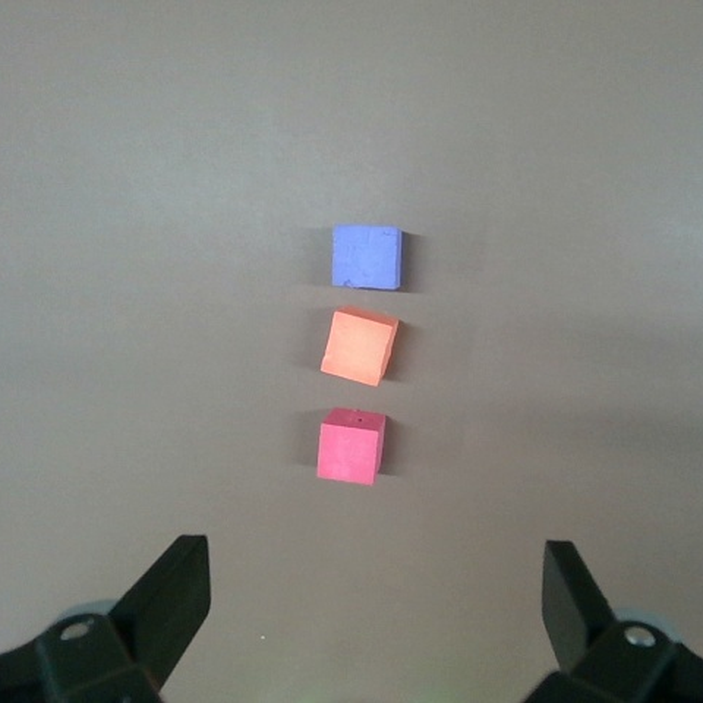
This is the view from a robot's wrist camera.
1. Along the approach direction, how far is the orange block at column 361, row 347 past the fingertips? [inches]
15.9 in
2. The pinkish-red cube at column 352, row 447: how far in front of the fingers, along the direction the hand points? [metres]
0.412 m
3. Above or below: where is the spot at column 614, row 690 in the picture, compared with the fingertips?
Below
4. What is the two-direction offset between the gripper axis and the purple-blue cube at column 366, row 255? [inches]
Left: 1.4 in, then up: 5.0 in
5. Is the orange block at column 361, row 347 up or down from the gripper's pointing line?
Up
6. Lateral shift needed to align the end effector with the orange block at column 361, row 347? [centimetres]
Left: 4.2 cm
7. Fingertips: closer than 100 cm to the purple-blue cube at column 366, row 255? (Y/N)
Y
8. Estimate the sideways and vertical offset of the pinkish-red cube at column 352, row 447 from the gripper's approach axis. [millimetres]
Left: 53 mm, then down: 66 mm
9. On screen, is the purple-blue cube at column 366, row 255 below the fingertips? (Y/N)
N
